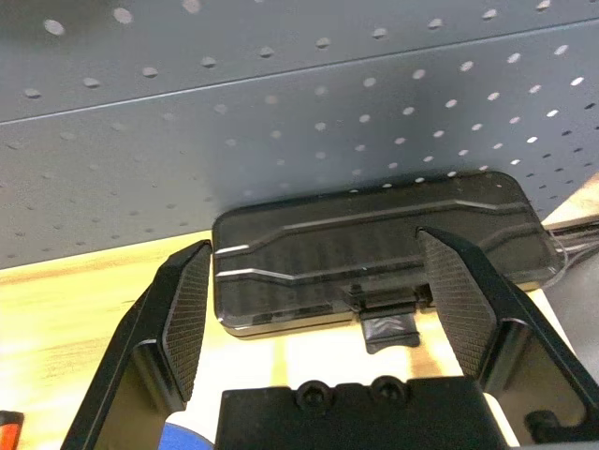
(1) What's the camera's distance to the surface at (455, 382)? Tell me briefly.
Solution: 6.8 centimeters, roughly.
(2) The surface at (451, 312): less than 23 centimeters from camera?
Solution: yep
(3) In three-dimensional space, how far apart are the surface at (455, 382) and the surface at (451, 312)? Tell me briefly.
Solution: It comes to 4.2 centimeters.
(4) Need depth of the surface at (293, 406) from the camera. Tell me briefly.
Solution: 6.5 centimeters or so.
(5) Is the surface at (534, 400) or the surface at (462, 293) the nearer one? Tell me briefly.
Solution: The surface at (534, 400), by the look of it.
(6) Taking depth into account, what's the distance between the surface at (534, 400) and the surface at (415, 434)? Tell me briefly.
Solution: Best guess: 3.6 centimeters.
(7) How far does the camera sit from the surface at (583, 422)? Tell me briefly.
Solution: Its depth is about 6.6 centimeters.
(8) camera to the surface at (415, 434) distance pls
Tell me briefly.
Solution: Estimated at 6.0 centimeters.
